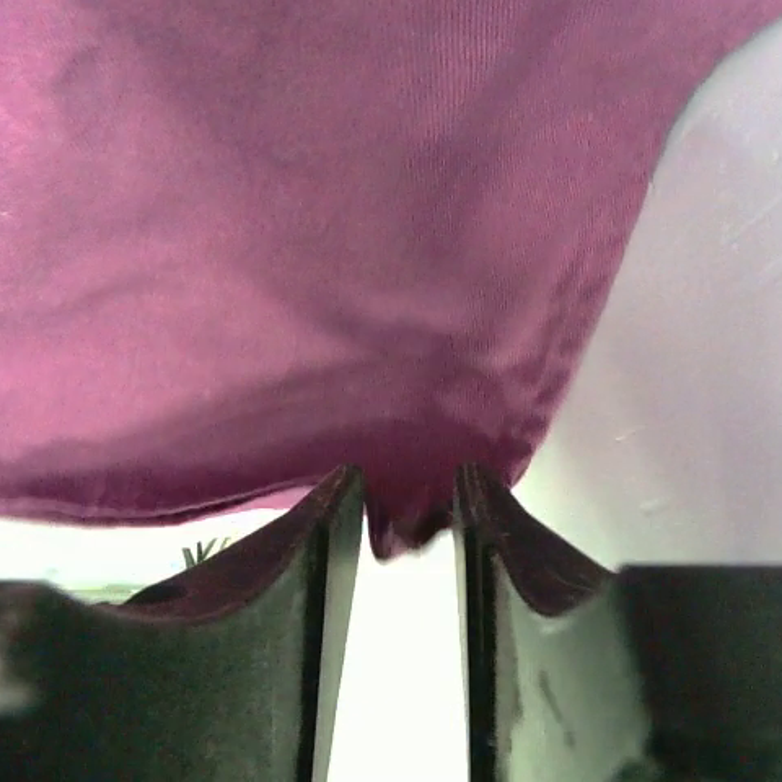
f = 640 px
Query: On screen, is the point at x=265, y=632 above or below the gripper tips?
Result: Below.
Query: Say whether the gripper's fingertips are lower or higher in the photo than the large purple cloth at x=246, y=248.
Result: Lower.
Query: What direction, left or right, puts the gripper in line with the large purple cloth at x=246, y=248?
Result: Left.
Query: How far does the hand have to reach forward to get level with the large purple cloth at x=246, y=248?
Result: 2.0 centimeters.
